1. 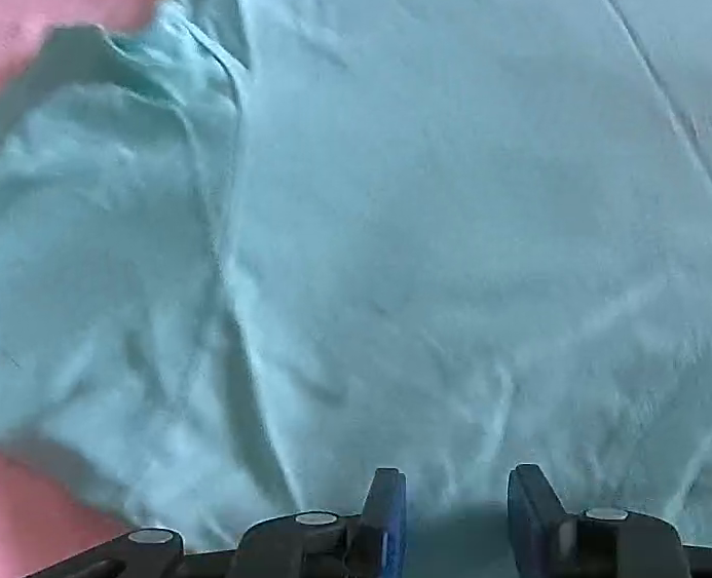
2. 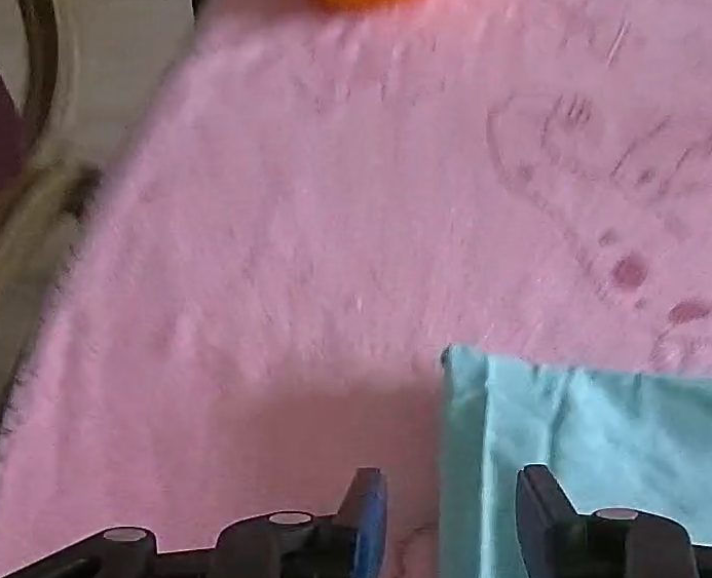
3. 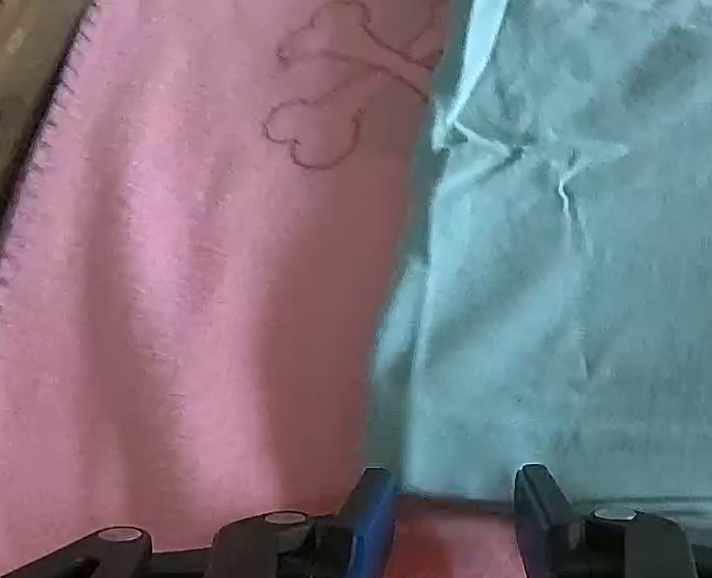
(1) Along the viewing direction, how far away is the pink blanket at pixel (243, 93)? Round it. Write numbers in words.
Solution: twenty-five centimetres
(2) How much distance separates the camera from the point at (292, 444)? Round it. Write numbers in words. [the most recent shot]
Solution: eighteen centimetres
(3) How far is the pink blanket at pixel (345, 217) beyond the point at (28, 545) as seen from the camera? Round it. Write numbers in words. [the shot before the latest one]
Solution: eight centimetres
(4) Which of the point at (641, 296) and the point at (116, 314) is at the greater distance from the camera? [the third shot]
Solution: the point at (116, 314)
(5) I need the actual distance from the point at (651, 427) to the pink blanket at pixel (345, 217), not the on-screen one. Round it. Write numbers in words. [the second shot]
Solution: fourteen centimetres
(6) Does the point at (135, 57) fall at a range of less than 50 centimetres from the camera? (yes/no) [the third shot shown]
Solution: yes
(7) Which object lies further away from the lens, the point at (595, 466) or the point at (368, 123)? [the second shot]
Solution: the point at (368, 123)
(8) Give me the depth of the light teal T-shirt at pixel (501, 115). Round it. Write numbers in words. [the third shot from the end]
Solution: twenty-two centimetres
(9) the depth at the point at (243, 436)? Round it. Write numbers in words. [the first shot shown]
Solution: eighteen centimetres
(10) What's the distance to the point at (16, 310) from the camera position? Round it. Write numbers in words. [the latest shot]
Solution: twenty-two centimetres
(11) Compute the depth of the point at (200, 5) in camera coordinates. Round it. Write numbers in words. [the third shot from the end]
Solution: twenty-seven centimetres
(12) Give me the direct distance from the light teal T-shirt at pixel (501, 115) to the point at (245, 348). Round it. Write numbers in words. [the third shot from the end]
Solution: ten centimetres
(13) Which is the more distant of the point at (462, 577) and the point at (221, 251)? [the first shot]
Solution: the point at (221, 251)
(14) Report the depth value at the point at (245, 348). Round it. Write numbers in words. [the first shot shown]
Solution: nineteen centimetres
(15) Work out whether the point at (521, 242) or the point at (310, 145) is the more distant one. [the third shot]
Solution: the point at (310, 145)
